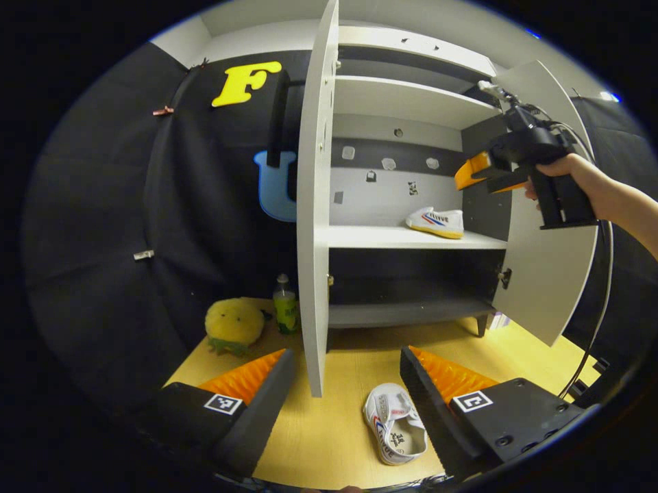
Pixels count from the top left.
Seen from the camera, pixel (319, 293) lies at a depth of 9.1 inches.
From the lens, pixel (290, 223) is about 30.3 inches away.
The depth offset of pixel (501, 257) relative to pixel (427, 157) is -7.9 inches.
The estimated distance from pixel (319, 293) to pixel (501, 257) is 19.9 inches.
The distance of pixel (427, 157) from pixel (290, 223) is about 21.6 inches.
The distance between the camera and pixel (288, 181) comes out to 28.9 inches.
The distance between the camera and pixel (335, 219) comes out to 27.7 inches.
